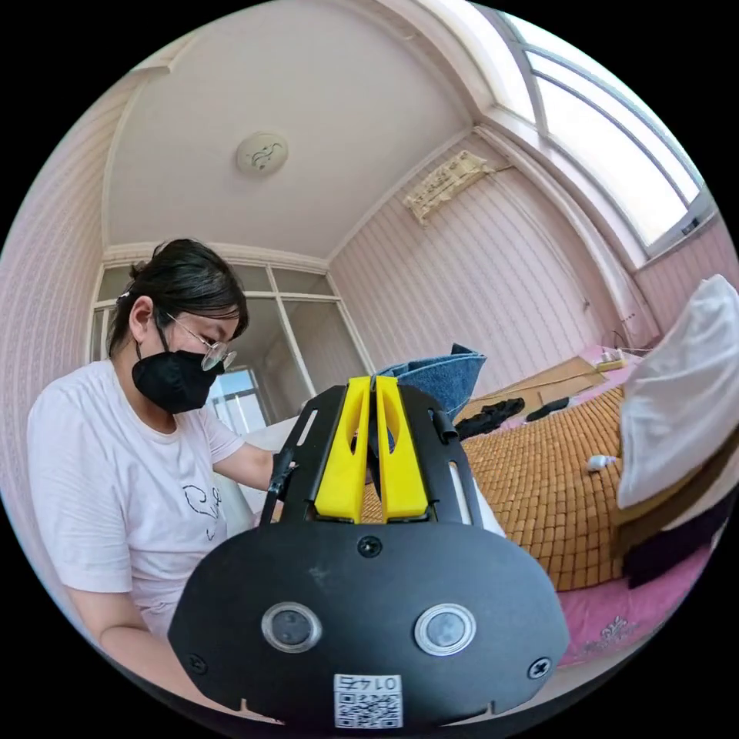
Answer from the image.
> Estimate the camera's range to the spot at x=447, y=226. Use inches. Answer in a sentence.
The depth of the spot at x=447, y=226 is 80.6 inches.
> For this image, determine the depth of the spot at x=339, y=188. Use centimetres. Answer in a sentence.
The distance from the camera to the spot at x=339, y=188 is 205.6 centimetres.
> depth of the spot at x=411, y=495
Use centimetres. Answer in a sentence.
The range from the camera to the spot at x=411, y=495 is 6.1 centimetres.
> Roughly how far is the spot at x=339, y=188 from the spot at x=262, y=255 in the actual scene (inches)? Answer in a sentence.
The straight-line distance between the spot at x=339, y=188 and the spot at x=262, y=255 is 54.2 inches.
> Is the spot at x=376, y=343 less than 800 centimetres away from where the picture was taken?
yes
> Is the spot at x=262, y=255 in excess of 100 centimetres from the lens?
yes
